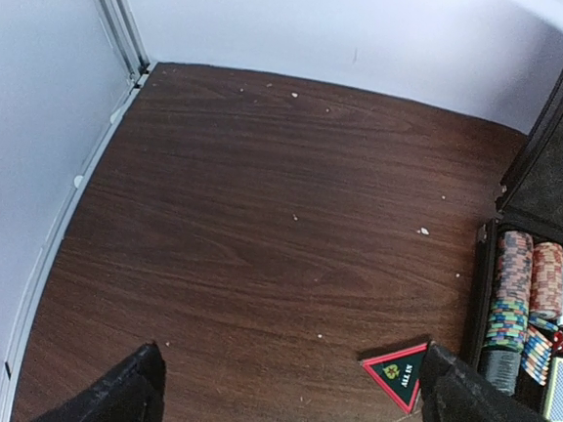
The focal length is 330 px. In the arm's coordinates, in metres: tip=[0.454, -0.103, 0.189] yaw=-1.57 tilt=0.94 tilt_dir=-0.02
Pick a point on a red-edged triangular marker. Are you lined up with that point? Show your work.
Red-edged triangular marker: pixel (394, 370)
Where the gripper would land if it went straight down: (285, 367)
Offset right in the picture: about 0.093 m
Offset up in the picture: about -0.007 m
Picture right, in the arm's axes = (cos(yaw), sin(yaw)) = (cos(-1.57), sin(-1.57)) = (0.001, -1.000)
Picture up, in the arm's axes = (-sin(yaw), cos(yaw)) = (1.000, 0.001)
Move = offset right * picture right + offset up * picture up = 0.093 * (0.001, -1.000) + (-0.007) * (1.000, 0.001) = (-0.007, -0.093) m
Goal = tip + move = (0.454, -0.103) + (-0.007, -0.093) = (0.447, -0.196) m
Distance to move = sqrt((-0.007)^2 + (-0.093)^2) = 0.093 m
Lined up (within 0.02 m)? 0.093 >= 0.02, so no
